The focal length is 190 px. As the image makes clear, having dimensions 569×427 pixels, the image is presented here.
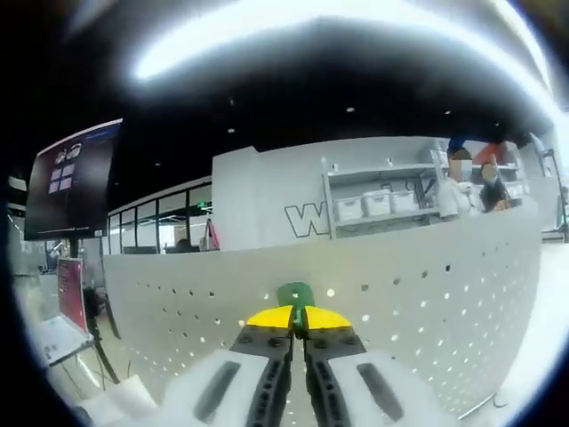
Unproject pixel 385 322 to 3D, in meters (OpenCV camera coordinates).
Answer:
(0.071, 0.082, 0.120)

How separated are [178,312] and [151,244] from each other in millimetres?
4845

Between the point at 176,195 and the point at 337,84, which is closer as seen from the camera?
the point at 337,84

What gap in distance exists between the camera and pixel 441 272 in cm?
11.6

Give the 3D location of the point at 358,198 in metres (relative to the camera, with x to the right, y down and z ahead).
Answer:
(0.688, -0.213, 1.977)

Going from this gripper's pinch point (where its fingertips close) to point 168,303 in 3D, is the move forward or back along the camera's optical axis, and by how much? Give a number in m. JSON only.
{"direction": "forward", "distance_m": 0.024}

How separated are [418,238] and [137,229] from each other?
5620 mm

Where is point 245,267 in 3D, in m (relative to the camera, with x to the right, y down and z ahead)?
(-0.039, 0.039, 0.141)

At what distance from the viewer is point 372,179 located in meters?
2.285

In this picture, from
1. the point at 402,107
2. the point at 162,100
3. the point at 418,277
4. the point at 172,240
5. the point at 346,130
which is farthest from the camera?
the point at 172,240

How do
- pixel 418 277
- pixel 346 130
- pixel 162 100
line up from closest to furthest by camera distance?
1. pixel 418 277
2. pixel 162 100
3. pixel 346 130

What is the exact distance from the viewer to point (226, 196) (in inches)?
105.26

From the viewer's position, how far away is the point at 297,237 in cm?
259.9

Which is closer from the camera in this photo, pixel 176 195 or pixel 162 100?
pixel 162 100

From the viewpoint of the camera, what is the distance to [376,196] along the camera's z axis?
6.216 feet

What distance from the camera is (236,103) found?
6.198 feet

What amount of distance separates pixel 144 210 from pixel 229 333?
5.307m

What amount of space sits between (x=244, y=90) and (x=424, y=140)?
9.682 ft

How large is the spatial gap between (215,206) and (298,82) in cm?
206.7

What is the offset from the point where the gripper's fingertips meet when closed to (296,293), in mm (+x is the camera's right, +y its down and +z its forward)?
(-11, -3, -4)

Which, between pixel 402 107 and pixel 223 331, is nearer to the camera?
pixel 223 331

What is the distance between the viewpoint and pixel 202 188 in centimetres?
349.7

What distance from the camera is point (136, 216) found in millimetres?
3755

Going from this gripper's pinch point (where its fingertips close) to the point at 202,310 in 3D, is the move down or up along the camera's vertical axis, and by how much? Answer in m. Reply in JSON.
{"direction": "down", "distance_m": 0.031}

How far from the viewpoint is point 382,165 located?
256.6 centimetres

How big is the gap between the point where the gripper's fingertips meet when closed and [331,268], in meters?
0.024

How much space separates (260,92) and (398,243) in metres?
2.270
